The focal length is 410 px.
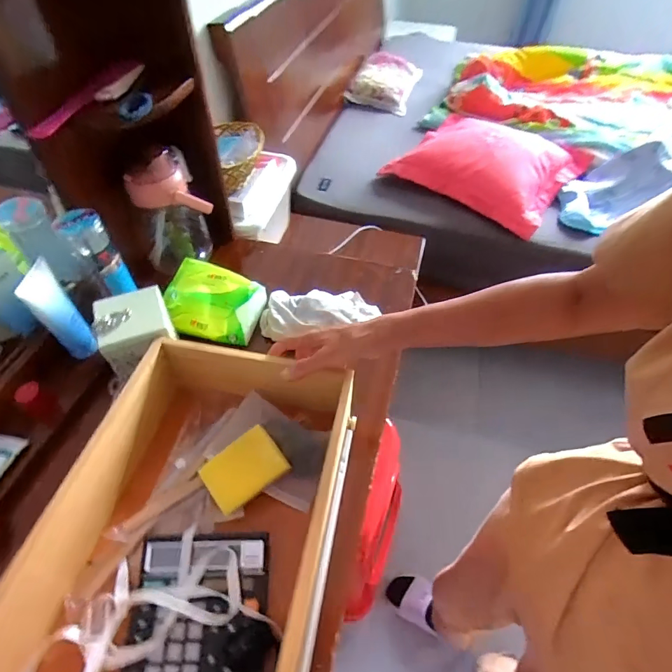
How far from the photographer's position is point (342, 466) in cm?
50.4

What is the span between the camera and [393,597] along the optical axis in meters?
1.063

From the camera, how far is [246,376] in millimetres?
524

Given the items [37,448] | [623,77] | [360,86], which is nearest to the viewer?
[37,448]

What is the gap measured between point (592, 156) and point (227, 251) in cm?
125.6

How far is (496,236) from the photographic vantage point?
47.38 inches

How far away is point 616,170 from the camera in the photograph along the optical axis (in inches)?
48.32

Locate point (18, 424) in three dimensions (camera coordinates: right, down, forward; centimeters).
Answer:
(-40.1, 11.2, 52.2)

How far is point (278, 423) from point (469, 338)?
0.248 m

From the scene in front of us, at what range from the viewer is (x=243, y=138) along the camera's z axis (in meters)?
0.815

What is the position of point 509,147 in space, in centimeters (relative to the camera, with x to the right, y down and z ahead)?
(51.3, -55.8, 122.4)

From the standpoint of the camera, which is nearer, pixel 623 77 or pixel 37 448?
pixel 37 448

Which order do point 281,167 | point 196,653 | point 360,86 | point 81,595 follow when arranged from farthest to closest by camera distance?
point 360,86 → point 281,167 → point 81,595 → point 196,653

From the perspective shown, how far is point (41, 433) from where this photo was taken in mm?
532

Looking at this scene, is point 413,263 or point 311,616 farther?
point 413,263

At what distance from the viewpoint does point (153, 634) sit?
37.9 centimetres

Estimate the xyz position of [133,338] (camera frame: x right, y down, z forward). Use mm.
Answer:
(-247, 3, 506)

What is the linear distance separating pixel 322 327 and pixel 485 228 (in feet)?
2.555

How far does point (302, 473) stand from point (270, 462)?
5.3cm

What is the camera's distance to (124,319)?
20.42 inches

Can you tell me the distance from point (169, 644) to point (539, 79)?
2235mm

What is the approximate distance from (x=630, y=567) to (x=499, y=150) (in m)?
1.190
